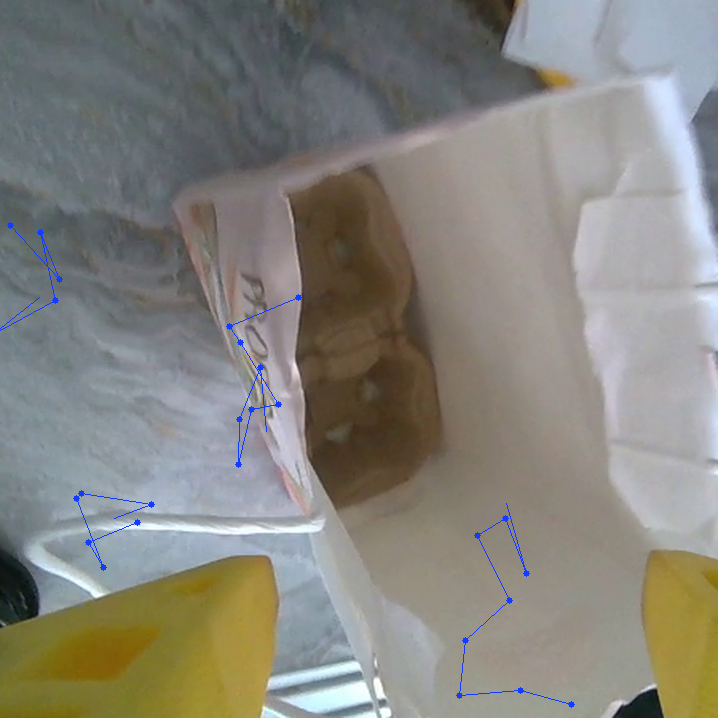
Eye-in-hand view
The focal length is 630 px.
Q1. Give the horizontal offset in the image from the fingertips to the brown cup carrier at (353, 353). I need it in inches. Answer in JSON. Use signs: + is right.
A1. {"right_in": -2.4}

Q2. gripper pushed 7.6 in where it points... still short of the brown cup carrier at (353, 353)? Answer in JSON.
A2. {"answer": true}

